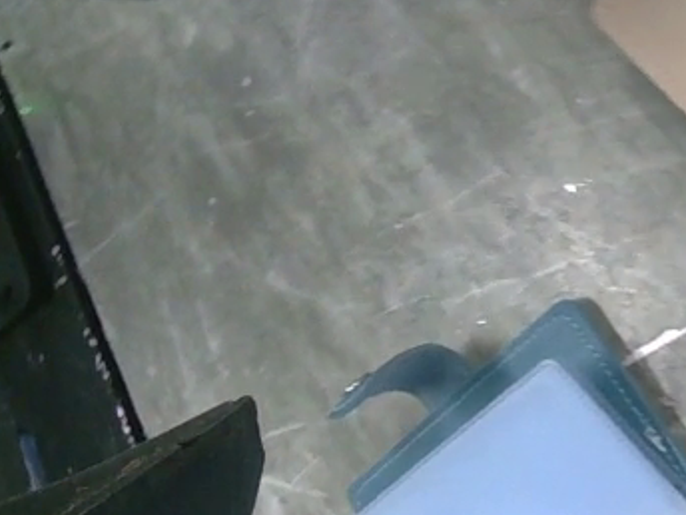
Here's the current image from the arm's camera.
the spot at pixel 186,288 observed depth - 34.2 cm
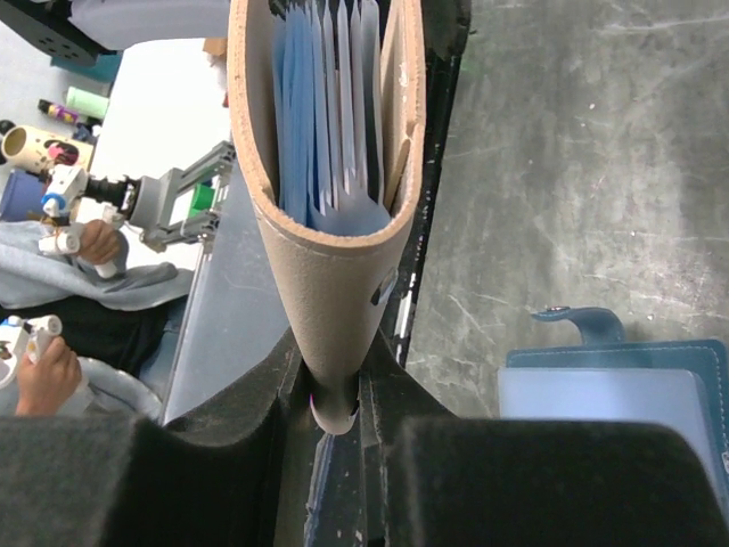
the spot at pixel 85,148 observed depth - 227.3 cm
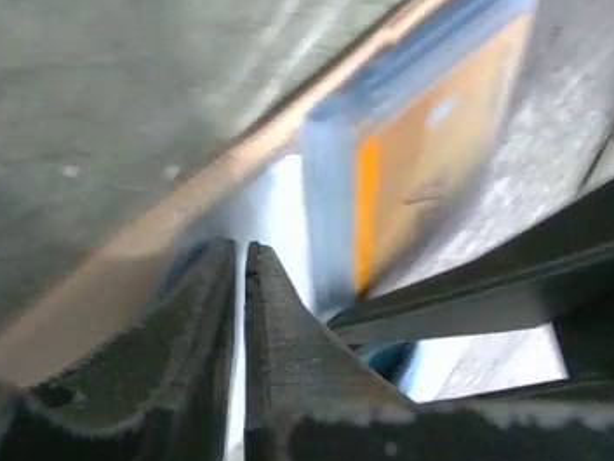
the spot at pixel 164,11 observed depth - 10.4 cm
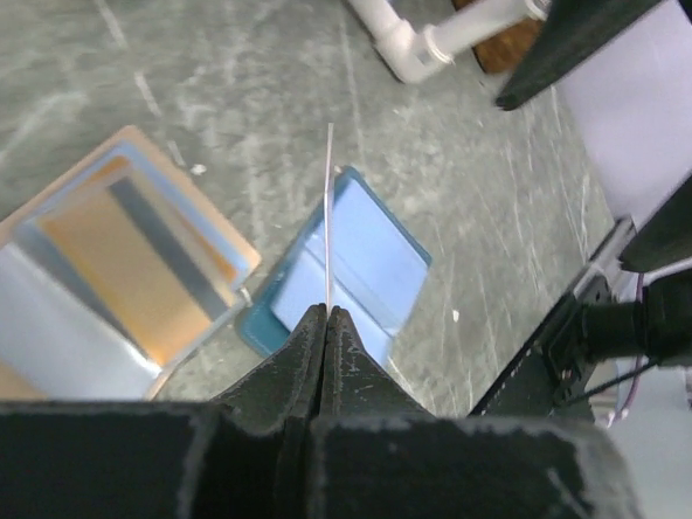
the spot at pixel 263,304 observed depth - 29.4 cm
